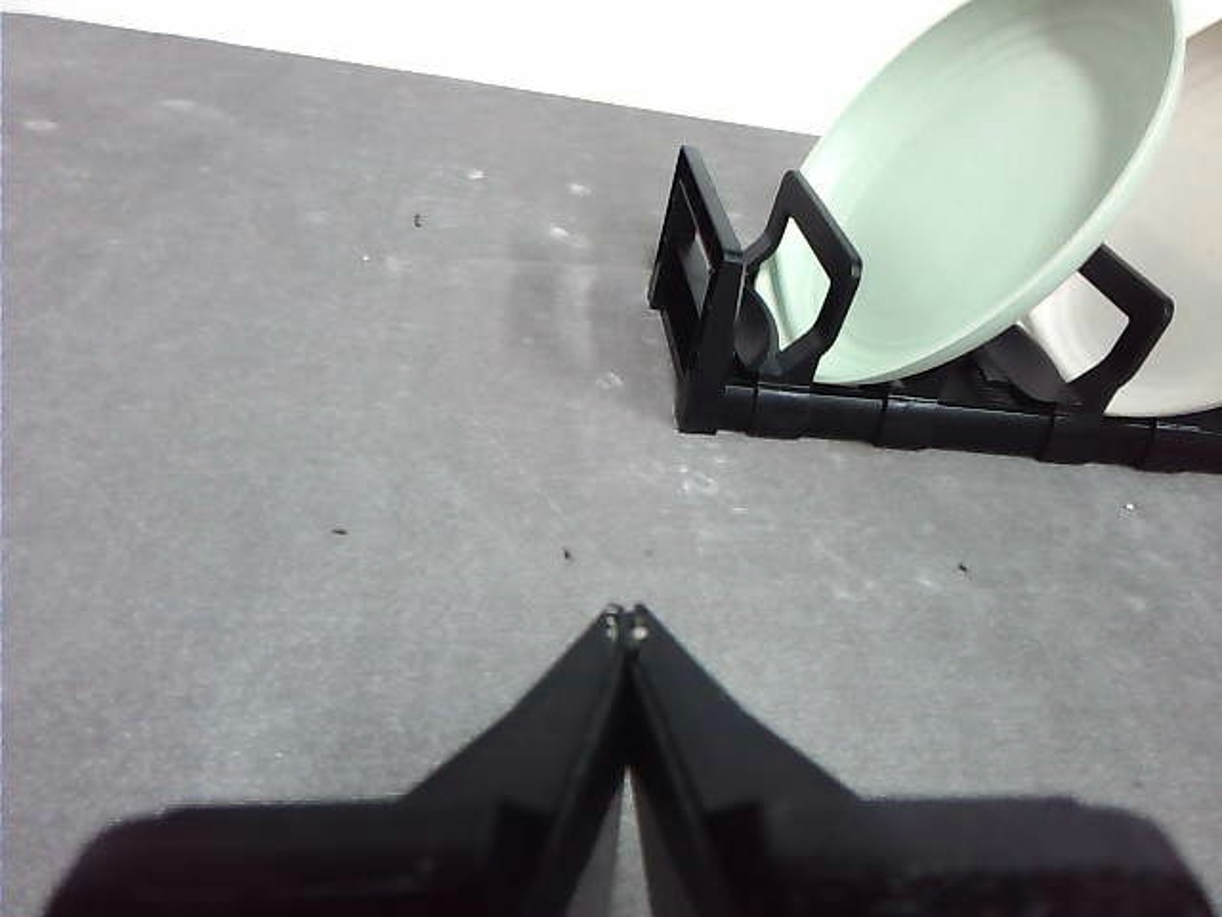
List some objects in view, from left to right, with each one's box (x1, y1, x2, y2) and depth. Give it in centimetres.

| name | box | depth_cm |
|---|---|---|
| black dish rack | [649, 147, 1222, 472] | 40.7 |
| light green plate | [756, 0, 1184, 384] | 36.8 |
| white plate | [1025, 25, 1222, 416] | 41.5 |

